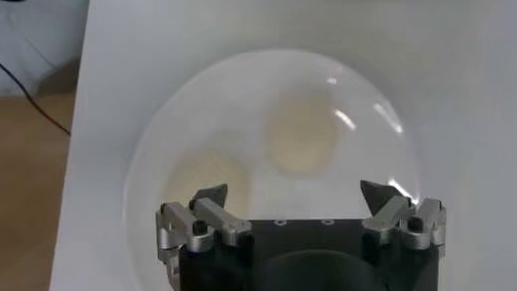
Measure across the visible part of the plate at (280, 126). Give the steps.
True size: about 28.6 cm
Edges: (124, 200), (390, 104)
Apparent size = sqrt((390 - 124)^2 + (200 - 104)^2) = 283 px
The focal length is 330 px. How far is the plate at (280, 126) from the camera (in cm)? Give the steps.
Depth = focal length * true size / apparent size = 330 * 28.6 / 283 = 33.3 cm
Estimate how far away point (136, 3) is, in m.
0.323
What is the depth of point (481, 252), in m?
0.426
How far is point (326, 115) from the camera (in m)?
0.361
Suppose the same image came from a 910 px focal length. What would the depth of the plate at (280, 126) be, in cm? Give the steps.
Depth = focal length * true size / apparent size = 910 * 28.6 / 283 = 92.0 cm
